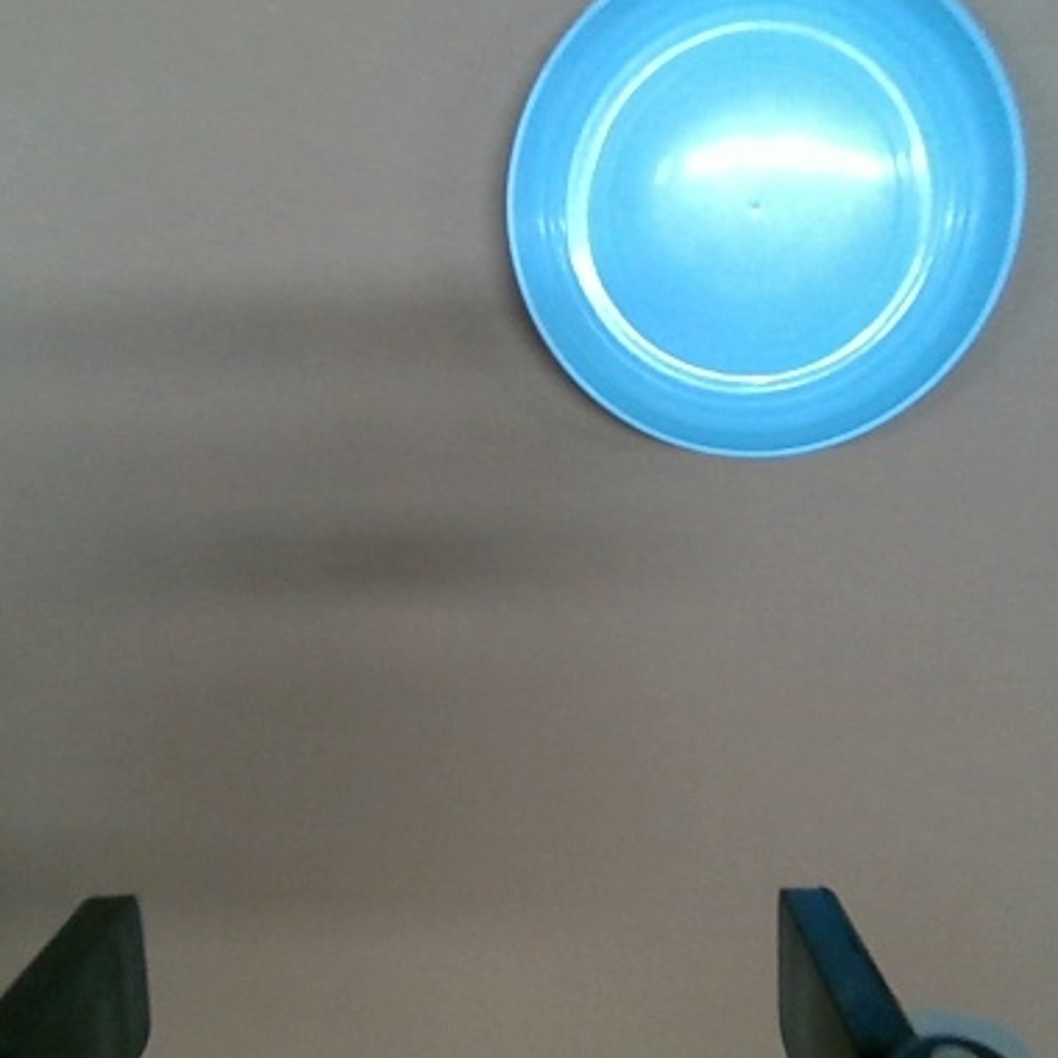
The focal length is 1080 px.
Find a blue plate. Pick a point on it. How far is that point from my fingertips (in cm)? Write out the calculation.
Where the fingertips would meet: at (464, 906), depth ≈ 16.4 cm
Blue plate: at (767, 196), depth ≈ 42.7 cm
Ahead = object depth - fingertip depth = 42.7 - 16.4 = 26.3 cm
Right of the fingertips ≈ 10.3 cm
Down from the fingertips ≈ -18.6 cm
Distance = √(ahead² + right² + down²) = √(26.3² + 10.3² + (-18.6)²) = 33.8 cm
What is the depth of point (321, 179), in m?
0.442
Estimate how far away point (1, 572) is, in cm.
50.1
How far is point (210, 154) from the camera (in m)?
0.443
